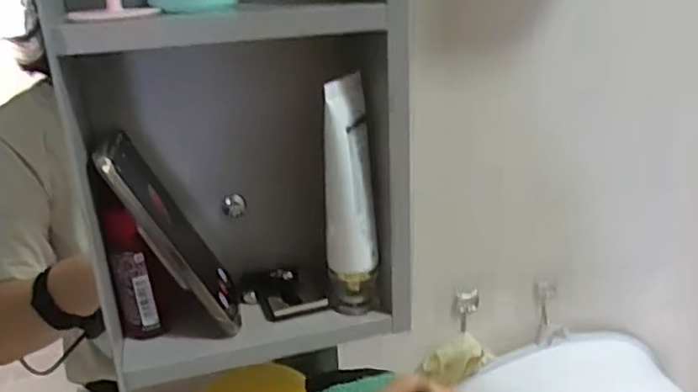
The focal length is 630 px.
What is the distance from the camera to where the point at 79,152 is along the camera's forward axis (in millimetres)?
398

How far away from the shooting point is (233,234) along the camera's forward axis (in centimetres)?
52.1

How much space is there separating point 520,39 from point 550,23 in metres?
0.035

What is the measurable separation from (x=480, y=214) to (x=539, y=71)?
0.488ft

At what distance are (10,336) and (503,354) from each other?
1.879 feet

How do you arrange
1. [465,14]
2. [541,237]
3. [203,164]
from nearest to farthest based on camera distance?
[203,164], [465,14], [541,237]

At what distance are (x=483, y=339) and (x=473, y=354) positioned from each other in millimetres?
31

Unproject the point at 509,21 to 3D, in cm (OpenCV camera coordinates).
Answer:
(14.5, -15.7, 56.8)

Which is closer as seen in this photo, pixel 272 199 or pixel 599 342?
pixel 272 199

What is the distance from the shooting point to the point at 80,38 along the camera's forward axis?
0.360 meters

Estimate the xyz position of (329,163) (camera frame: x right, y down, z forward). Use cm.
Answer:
(-1.4, -2.3, 44.0)

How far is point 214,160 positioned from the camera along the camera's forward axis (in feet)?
1.675

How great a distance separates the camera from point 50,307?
666 mm

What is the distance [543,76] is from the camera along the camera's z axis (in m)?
0.616

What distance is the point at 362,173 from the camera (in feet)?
1.475

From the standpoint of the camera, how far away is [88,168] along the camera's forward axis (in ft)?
1.337

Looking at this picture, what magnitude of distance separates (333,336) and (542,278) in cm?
29.0

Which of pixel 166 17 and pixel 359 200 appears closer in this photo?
pixel 166 17

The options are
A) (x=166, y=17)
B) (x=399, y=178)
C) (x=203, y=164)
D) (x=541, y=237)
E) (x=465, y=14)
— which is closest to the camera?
(x=166, y=17)

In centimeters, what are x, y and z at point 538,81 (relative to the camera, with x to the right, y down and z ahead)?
(18.3, -11.1, 60.9)

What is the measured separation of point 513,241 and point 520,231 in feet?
0.040

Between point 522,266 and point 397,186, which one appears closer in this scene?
point 397,186

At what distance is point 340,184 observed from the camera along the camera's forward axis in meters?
0.442
